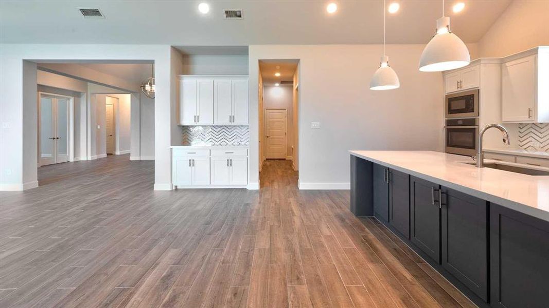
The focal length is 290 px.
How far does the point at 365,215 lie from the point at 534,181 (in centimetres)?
218

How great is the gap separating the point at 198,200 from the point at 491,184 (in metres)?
3.96

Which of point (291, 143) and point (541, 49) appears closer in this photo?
point (541, 49)

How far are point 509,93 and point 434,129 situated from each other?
1.36m

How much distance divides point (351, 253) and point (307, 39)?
4053 millimetres

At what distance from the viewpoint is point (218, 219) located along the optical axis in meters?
3.64

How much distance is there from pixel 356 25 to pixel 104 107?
10843mm

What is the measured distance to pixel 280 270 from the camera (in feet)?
7.43

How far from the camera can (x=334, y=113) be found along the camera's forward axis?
18.1 ft

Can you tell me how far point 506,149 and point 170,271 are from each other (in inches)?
196

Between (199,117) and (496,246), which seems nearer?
(496,246)

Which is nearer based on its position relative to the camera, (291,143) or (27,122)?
(27,122)

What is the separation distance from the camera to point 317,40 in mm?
5297

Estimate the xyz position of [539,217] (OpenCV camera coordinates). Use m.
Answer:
(1.03, 0.25, 1.11)

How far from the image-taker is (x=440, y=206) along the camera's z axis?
2111mm

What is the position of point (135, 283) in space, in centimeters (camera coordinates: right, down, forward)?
(-100, 93, 205)

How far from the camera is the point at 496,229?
157cm

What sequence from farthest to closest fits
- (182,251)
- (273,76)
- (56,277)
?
(273,76) > (182,251) > (56,277)

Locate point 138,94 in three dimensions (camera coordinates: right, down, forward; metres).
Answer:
(-5.26, -2.29, 11.02)

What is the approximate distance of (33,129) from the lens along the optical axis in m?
5.61

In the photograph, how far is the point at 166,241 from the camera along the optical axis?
2.88 meters

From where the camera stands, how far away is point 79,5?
451 centimetres

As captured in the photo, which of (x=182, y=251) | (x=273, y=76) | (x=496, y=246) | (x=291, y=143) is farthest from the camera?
(x=291, y=143)
